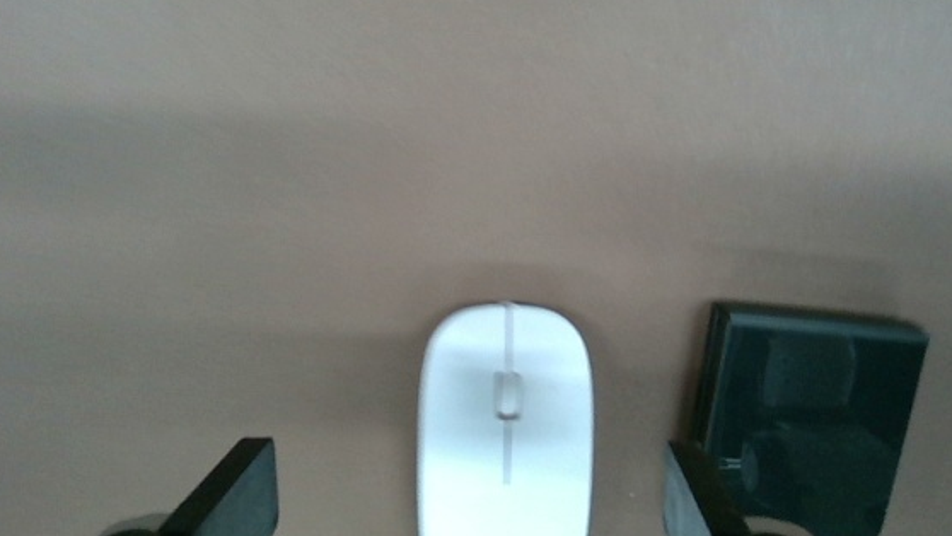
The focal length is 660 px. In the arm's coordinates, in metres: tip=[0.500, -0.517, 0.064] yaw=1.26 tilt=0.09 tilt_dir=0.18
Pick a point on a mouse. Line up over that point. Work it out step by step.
Mouse: pixel (504, 465)
Spot straight below the gripper: (473, 403)
Error right in the image ≈ 0.010 m
Error up in the image ≈ -0.020 m
Image right, in the arm's axes = (cos(yaw), sin(yaw)) = (cos(1.26), sin(1.26)) = (0.306, 0.952)
Image up, in the arm's axes = (-sin(yaw), cos(yaw)) = (-0.952, 0.306)
Move = error right × image right + error up × image up = 0.010 × (0.306, 0.952) + (-0.020) × (-0.952, 0.306) = (0.022, 0.003) m
New position = tip + move = (0.500, -0.517) + (0.022, 0.003) = (0.522, -0.514) m
Distance to move = √(0.022² + 0.003²) = 0.022 m
Already lined up (within 0.02 m)? 0.022 ≥ 0.02, so no
